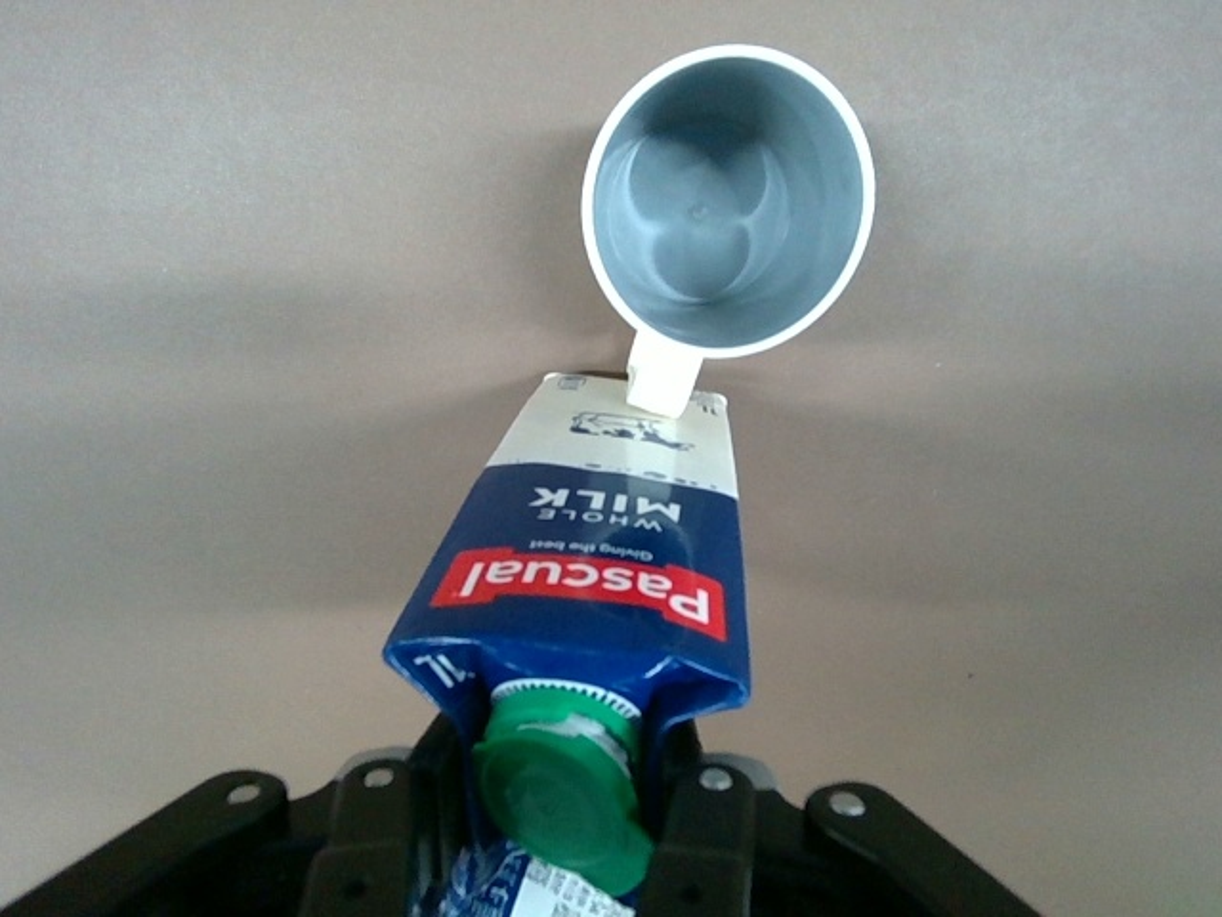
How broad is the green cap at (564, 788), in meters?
0.029 meters.
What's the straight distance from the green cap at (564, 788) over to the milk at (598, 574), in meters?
0.039 meters.
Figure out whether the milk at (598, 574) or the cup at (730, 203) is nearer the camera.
The milk.
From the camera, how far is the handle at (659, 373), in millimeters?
229 millimeters.
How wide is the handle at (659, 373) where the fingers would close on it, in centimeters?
2.2 centimeters.
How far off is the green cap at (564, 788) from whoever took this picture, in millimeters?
123 millimeters.
